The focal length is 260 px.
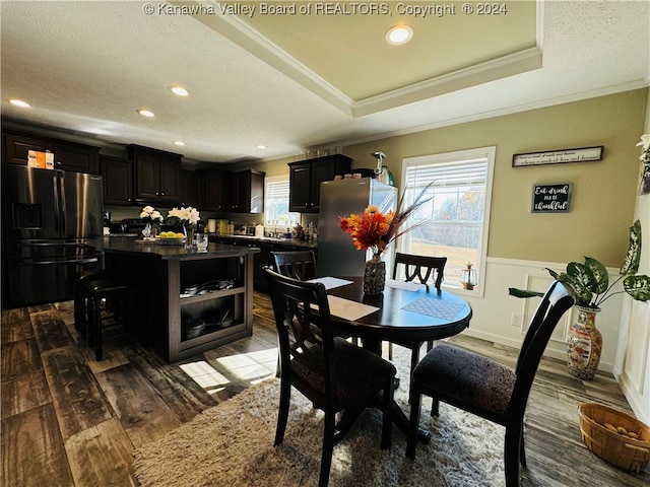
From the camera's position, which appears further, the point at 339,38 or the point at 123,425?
the point at 339,38

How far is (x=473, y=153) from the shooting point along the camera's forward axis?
2961 millimetres

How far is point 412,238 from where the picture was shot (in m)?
3.48

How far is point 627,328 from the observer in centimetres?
212

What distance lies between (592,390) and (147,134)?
5.95 metres

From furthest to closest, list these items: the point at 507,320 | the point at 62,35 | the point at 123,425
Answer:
the point at 507,320 → the point at 62,35 → the point at 123,425

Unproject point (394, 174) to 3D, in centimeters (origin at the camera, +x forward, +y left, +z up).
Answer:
(357, -96, 96)

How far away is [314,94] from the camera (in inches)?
101

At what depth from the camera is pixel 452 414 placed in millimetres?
1712

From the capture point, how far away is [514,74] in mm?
2113

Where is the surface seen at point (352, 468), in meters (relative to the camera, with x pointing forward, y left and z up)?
(1.30, -0.14, -1.12)

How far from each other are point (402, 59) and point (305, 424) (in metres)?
2.81

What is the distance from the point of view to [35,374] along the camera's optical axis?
6.41ft

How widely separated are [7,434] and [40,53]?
2.64m

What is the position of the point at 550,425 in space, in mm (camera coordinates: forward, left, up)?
(1660, -1444, -1165)

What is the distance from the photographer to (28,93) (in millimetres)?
2729

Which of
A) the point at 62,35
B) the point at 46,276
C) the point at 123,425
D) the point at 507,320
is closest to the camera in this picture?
the point at 123,425

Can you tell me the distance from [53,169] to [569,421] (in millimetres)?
5882

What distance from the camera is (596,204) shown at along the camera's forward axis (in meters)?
2.35

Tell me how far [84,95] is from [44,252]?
7.08 feet

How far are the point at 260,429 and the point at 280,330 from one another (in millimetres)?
692

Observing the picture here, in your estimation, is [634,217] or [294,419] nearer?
[294,419]

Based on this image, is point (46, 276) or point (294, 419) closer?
point (294, 419)
